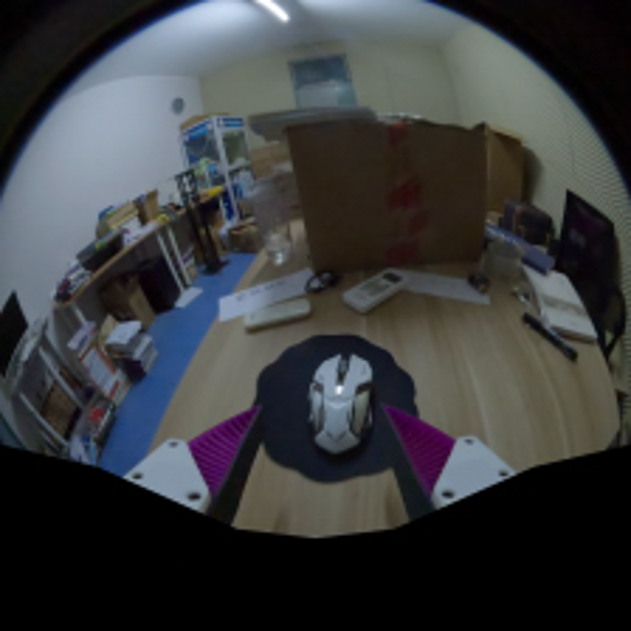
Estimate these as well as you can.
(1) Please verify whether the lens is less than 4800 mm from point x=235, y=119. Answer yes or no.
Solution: Yes
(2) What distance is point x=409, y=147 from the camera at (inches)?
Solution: 13.7
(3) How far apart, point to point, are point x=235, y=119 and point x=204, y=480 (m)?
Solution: 4.144
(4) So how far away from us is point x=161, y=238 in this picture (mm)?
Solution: 1931
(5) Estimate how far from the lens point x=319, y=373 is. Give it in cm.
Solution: 27.8
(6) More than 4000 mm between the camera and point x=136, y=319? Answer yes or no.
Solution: No
